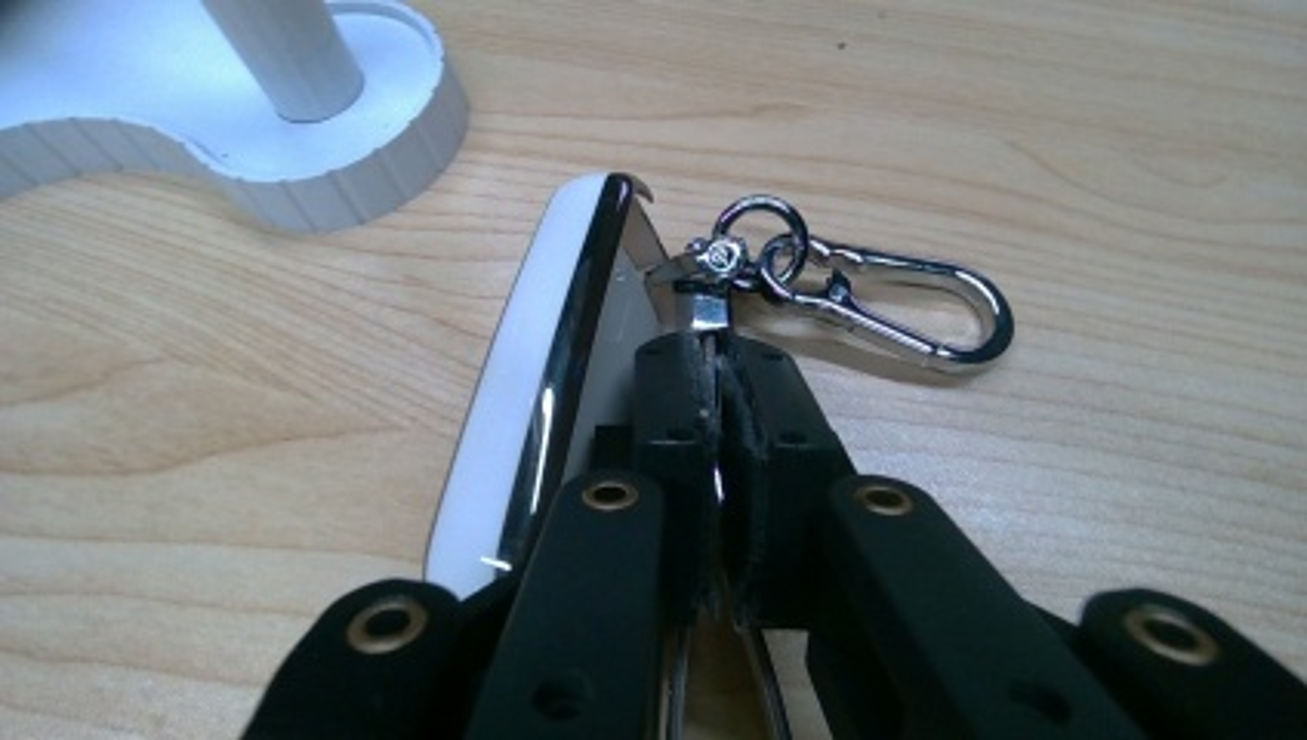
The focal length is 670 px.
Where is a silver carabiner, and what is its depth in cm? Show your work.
Pixel: (833, 303)
Edge pixels: (760, 256), (1008, 338)
Size in the image = sqrt((1008 - 760)**2 + (338 - 256)**2) = 261 px
True size ~ 4.7 cm
Depth = focal length * true size / size in the image = 670 * 4.7 / 261 = 12.1 cm
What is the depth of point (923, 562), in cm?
6.0
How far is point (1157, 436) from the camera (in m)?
0.11
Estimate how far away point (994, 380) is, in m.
0.12
